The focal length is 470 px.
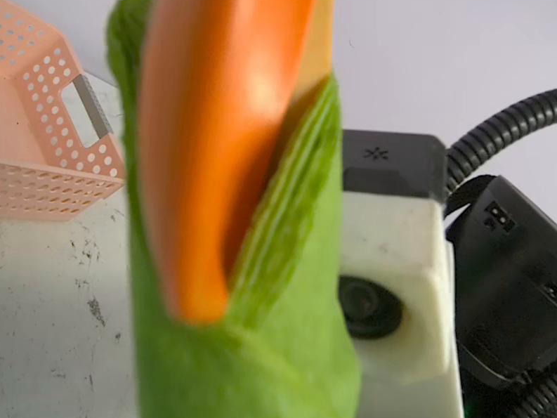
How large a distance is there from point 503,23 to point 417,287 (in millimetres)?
805

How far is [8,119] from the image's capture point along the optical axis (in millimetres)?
508

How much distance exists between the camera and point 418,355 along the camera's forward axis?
0.353 feet

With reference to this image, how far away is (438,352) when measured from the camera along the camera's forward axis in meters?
0.106

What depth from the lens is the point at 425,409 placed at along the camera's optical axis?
12.8cm

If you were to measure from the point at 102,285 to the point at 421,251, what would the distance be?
18.54 inches

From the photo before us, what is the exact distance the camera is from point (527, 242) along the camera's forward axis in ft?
0.583

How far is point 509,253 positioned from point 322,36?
0.141 m

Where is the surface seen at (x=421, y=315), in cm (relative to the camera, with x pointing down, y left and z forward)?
(1.9, -2.9, 9.9)

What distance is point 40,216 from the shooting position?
46.5 centimetres

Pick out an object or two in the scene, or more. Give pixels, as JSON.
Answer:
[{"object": "spoon bowl", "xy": [239, 22]}]

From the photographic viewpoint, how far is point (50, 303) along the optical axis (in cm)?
43.2

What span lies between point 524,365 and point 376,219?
0.425 ft

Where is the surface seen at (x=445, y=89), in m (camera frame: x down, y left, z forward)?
(-0.190, -0.282, 0.786)

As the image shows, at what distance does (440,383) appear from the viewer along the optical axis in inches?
4.69
